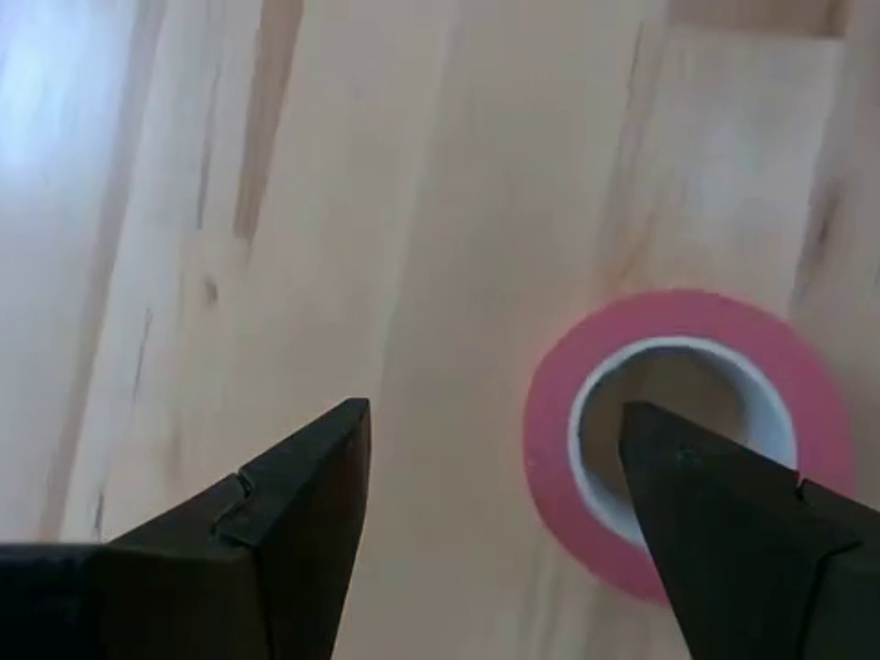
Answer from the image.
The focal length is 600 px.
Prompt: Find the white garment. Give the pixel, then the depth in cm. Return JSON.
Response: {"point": null, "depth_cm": null}

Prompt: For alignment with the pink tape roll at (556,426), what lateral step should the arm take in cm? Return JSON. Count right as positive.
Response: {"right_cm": 1.3}

